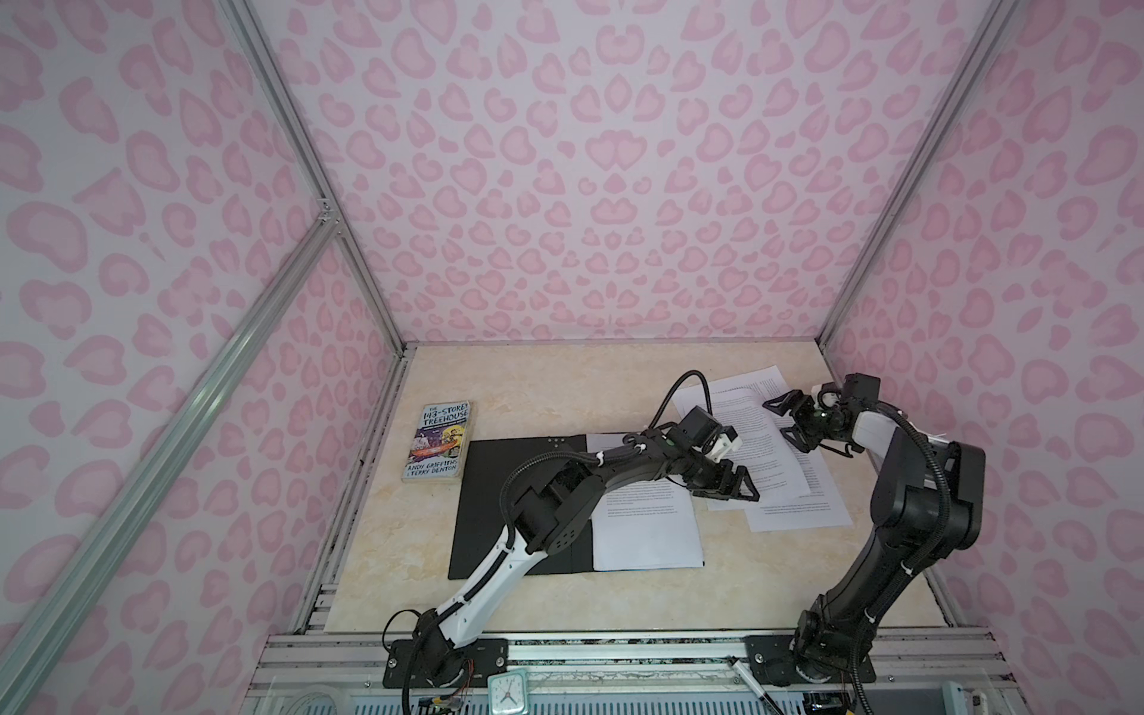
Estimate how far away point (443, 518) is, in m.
0.92
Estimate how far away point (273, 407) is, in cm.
79.8
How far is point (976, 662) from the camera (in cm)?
74.7
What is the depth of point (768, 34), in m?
0.76
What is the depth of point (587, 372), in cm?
117.5
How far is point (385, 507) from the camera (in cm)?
93.7
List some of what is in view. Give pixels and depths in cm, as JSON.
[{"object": "black file folder", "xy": [486, 456], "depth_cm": 103.7}, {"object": "aluminium diagonal frame bar", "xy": [178, 436], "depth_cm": 57.8}, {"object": "small white desk clock", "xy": [506, 694], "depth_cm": 69.8}, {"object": "aluminium base rail", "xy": [319, 662], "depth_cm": 76.3}, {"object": "colourful paperback book", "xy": [437, 453], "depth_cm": 98.7}]
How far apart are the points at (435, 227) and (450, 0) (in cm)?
40.9
